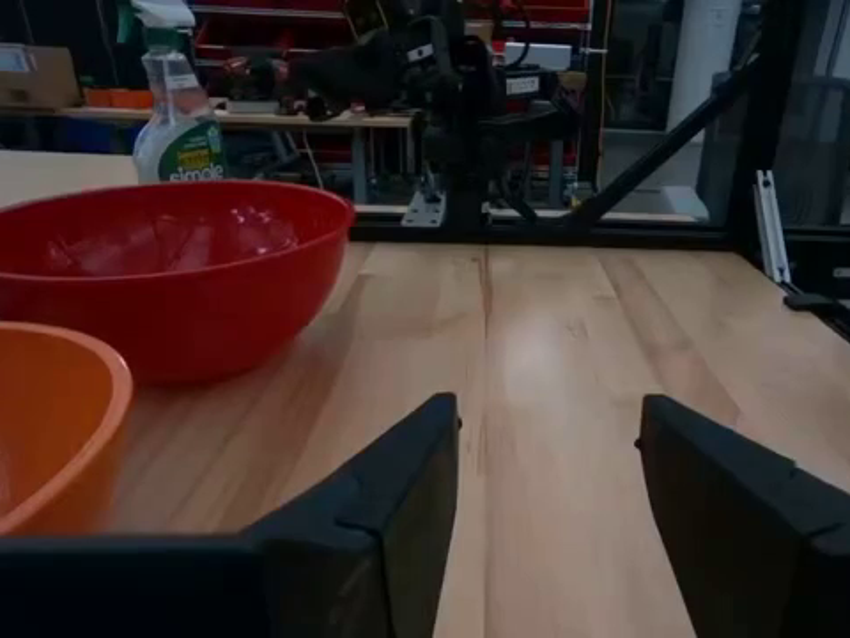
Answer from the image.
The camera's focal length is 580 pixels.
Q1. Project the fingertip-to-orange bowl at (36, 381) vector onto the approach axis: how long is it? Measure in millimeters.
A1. Projected onto the approach axis, the distance from the fingertips to the orange bowl at (36, 381) comes to 128 mm.

